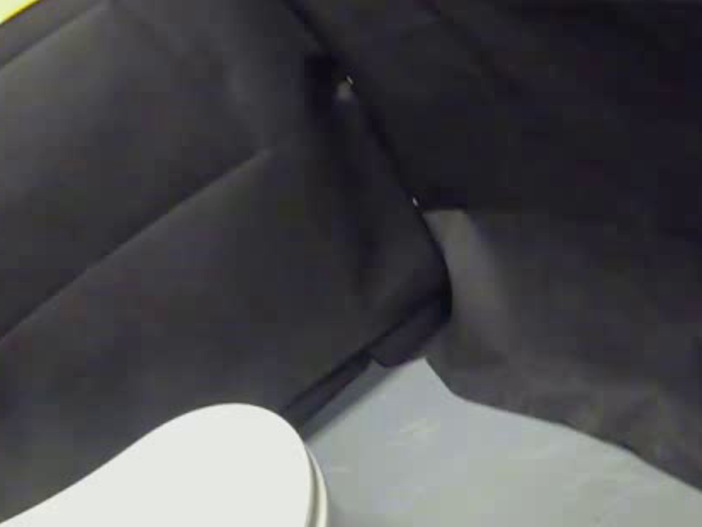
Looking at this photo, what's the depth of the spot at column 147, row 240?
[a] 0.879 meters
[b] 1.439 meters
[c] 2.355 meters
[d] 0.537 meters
a
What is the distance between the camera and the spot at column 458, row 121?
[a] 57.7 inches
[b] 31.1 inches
b
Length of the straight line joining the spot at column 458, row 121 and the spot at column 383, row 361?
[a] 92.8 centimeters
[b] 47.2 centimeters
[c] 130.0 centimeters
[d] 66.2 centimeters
d
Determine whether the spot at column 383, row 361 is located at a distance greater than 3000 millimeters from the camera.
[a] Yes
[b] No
b
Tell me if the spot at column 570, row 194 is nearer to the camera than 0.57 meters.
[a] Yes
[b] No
b
